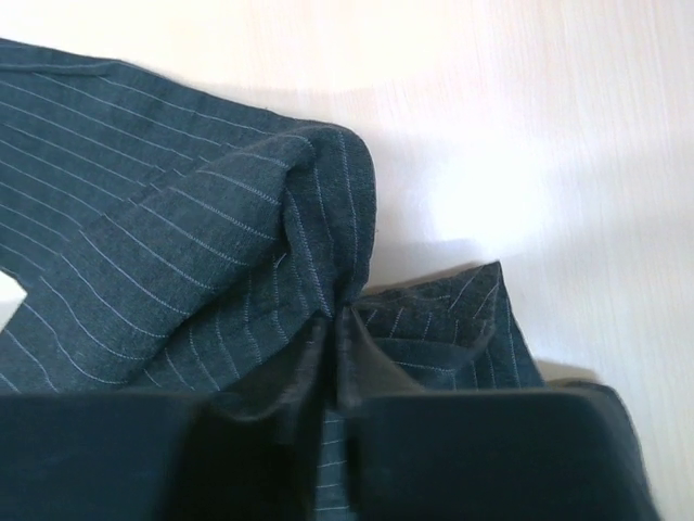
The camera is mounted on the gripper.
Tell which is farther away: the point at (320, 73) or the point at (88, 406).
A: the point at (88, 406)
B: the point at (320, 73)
B
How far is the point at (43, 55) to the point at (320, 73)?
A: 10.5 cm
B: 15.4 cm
B
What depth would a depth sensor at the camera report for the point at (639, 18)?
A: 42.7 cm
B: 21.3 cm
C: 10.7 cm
B
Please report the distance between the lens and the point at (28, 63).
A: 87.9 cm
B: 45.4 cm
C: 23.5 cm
C
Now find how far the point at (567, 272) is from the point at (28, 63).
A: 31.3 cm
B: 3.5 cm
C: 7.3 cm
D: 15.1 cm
A
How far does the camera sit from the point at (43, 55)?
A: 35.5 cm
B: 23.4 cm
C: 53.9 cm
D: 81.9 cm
B
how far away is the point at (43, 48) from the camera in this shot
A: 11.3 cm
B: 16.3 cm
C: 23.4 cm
C
